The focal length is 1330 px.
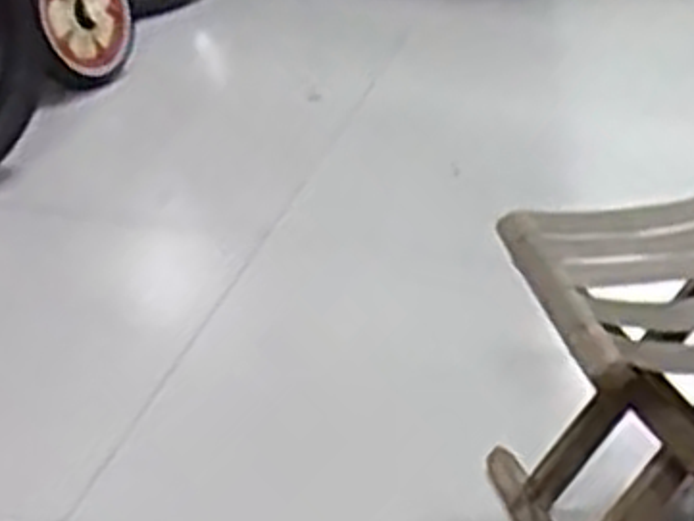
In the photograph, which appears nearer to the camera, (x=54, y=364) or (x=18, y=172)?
(x=54, y=364)

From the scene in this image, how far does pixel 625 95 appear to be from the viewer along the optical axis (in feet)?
6.72

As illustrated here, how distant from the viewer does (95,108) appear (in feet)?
6.93

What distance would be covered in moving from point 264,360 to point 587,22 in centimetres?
111.4

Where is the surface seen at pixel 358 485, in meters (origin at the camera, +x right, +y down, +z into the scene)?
(0.012, 0.224, 1.333)

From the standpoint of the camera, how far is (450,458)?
4.437 ft

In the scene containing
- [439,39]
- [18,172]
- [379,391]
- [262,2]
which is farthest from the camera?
[262,2]

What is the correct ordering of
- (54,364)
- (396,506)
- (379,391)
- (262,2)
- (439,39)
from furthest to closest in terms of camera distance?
(262,2) → (439,39) → (54,364) → (379,391) → (396,506)

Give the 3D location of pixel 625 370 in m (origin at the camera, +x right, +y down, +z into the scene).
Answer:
(0.217, 0.086, 1.024)

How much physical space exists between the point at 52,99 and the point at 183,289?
1.627 feet

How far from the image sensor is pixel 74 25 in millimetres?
2060

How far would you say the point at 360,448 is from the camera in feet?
4.52

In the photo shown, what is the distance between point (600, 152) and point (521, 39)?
389 millimetres

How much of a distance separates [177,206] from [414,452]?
27.79 inches

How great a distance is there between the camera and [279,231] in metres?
1.71

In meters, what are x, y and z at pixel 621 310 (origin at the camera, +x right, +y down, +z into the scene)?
(0.242, 0.044, 1.158)

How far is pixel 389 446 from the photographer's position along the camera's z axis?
54.31 inches

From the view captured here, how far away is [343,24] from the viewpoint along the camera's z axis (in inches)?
90.99

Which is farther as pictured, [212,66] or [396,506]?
[212,66]

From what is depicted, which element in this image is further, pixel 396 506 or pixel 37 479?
pixel 37 479

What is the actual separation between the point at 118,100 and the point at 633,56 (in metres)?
0.83

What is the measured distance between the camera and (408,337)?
1498 millimetres

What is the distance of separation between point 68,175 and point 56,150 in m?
0.07
